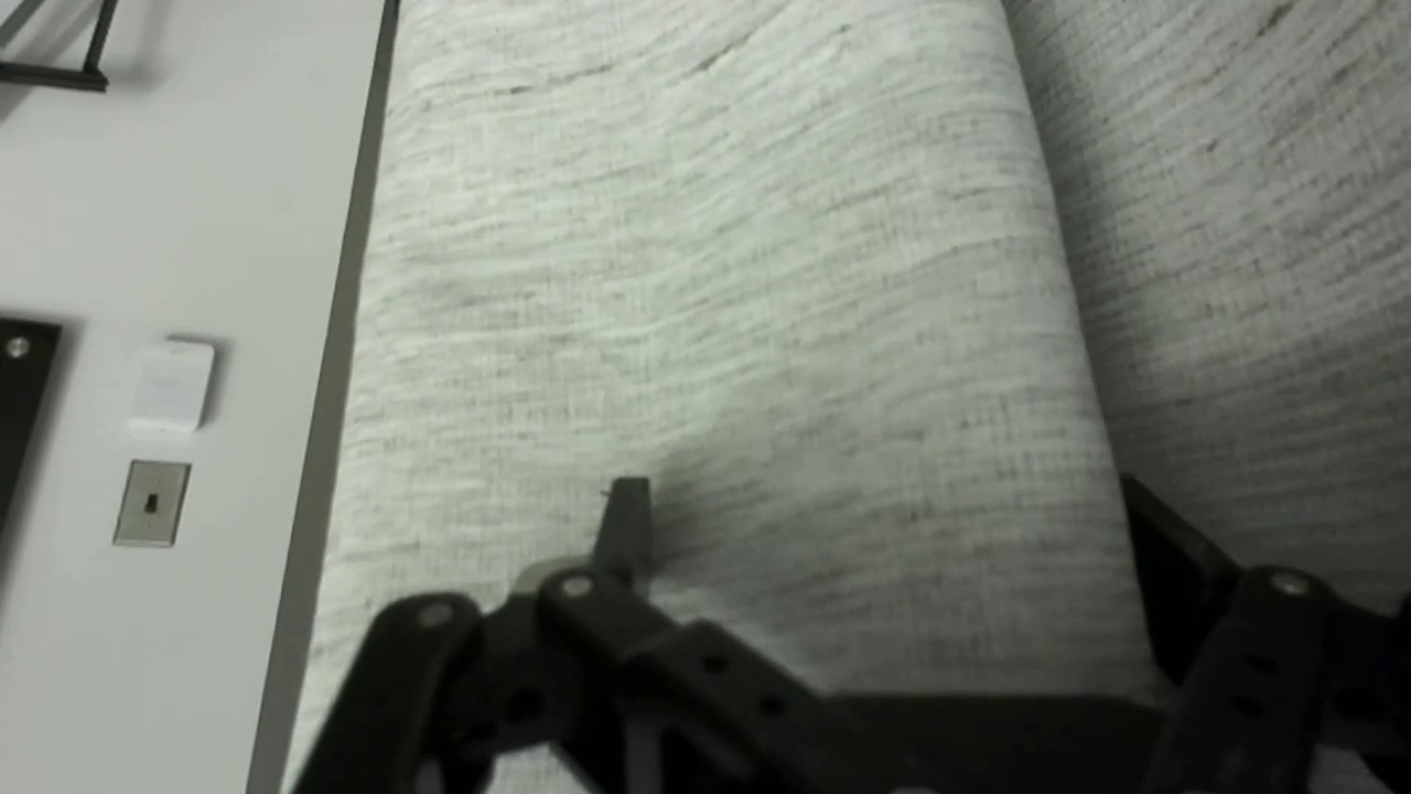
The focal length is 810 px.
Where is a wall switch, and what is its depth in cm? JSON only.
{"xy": [154, 494], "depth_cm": 109.1}
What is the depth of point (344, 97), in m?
1.408
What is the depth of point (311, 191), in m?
1.318
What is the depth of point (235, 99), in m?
1.316
